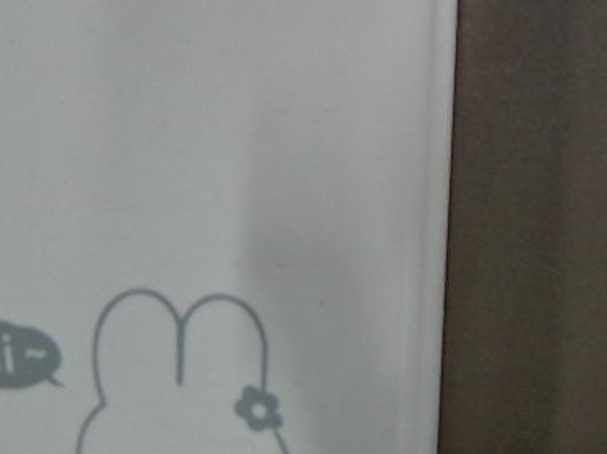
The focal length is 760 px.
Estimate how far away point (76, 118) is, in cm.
17.2
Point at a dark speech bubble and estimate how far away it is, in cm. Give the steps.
Location: (9, 354)
Edges: (9, 323), (9, 389)
Span in the image = 389 - 323 = 66 px
True span ≈ 1.6 cm
Depth = focal length * true span / span in the image = 760 * 1.6 / 66 = 18.4 cm
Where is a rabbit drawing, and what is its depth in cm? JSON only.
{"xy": [181, 446], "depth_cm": 16.9}
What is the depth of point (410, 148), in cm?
15.4
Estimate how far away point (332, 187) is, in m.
0.159
